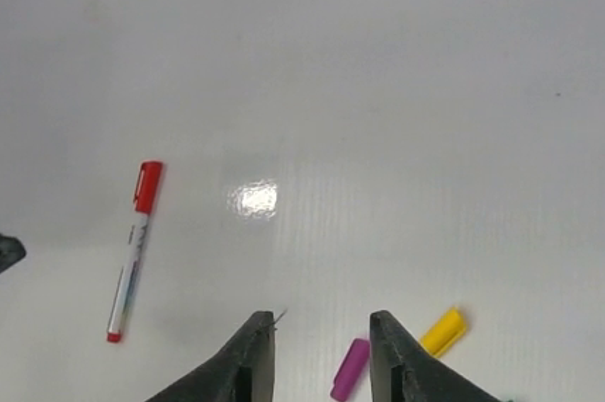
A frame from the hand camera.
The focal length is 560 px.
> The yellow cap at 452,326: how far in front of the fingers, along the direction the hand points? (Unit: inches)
Approximately 3.5 inches
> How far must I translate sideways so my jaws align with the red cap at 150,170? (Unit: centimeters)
13.2 centimeters to the left
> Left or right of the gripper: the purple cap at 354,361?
Right
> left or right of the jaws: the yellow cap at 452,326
Right
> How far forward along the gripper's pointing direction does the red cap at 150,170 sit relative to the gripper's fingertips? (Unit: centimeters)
Approximately 24.0 centimeters
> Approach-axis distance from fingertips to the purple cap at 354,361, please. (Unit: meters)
Approximately 0.083 meters
